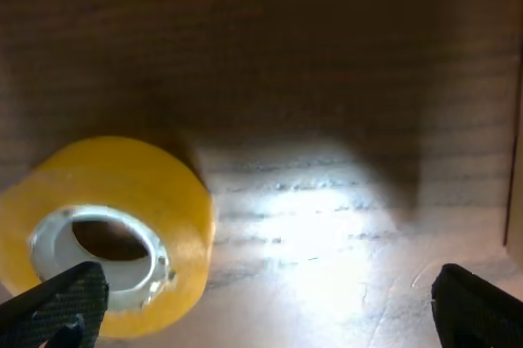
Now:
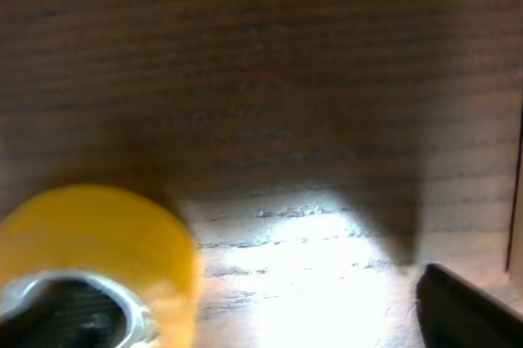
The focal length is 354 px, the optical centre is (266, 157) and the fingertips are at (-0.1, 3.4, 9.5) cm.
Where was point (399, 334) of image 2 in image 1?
[404, 303]
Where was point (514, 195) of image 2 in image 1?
[511, 173]
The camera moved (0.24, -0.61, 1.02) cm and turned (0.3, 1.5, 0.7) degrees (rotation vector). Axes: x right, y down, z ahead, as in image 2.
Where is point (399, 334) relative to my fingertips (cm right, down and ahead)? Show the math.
In image 1: (404, 303)
Lens distortion: small
Corrected for the turn = (404, 303) rotated by (-0.3, -1.5, -0.7) degrees = (395, 302)
Shift in y = 302 − 334 = -32 px
Pixels from centre = 302 − 157 = 145 px
Depth = (focal length × move down − pixels from centre × move ahead) / shift = (354 × (-0.61) − 145 × 1.02) / (-32) = (-215.94 − 147.9) / (-32) = -363.84 / (-32) = 11.4 cm
Right of the camera = (x − centre x) × depth / focal length = (399 − 266) × 11.4 / 354 = 4.3 cm
Down from the camera = (y − centre y) × depth / focal length = (334 − 157) × 11.4 / 354 = 5.7 cm
From the fingertips = (right, down, depth) − fingertips = (4.3, 5.7, 11.4) − (-0.1, 3.4, 9.5) = (4.4, 2.3, 1.9) cm
Between the fingers? no
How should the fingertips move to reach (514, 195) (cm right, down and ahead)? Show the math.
In image 1: (511, 173)
Lens distortion: small
Corrected for the turn = (511, 173) rotated by (-0.3, -1.5, -0.7) degrees = (498, 172)
Shift in y = 172 − 195 = -23 px
Pixels from centre = 172 − 157 = 15 px
Depth = (focal length × move down − pixels from centre × move ahead) / shift = (354 × (-0.61) − 15 × 1.02) / (-23) = (-215.94 − 15.3) / (-23) = -231.24 / (-23) = 10.1 cm
Right of the camera = (x − centre x) × depth / focal length = (514 − 266) × 10.1 / 354 = 7.1 cm
Down from the camera = (y − centre y) × depth / focal length = (195 − 157) × 10.1 / 354 = 1.1 cm
From the fingertips = (right, down, depth) − fingertips = (7.1, 1.1, 10.1) − (-0.1, 3.4, 9.5) = (7.2, -2.3, 0.6) cm
Between the fingers? no
